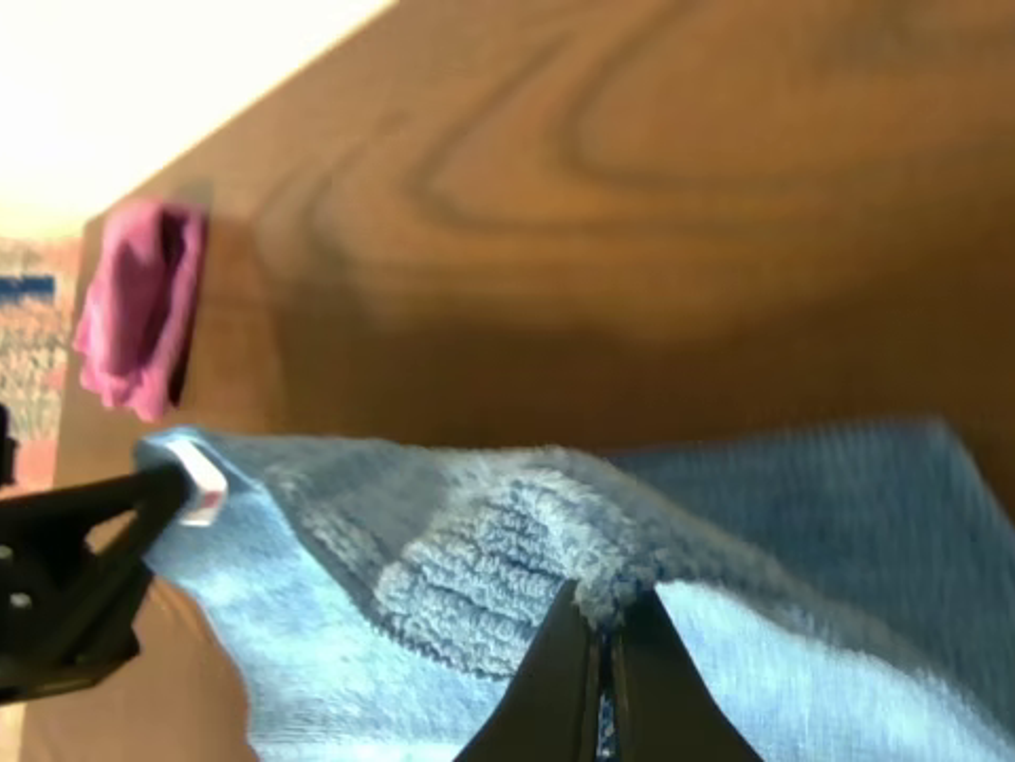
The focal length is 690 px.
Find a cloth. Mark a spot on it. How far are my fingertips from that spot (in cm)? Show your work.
Where the fingertips would meet: pixel (594, 630), depth ≈ 9.5 cm
Cloth: pixel (134, 324), depth ≈ 47.4 cm
Ahead = object depth - fingertip depth = 47.4 - 9.5 = 37.9 cm
Right of the fingertips ≈ -32.2 cm
Down from the fingertips ≈ -7.2 cm
Straight-line distance = sqrt(ahead^2 + right^2 + down^2) = sqrt(37.9^2 + (-32.2)^2 + (-7.2)^2) = 50.3 cm
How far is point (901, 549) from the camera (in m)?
0.146
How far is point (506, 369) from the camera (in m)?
0.246
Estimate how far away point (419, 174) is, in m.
0.298
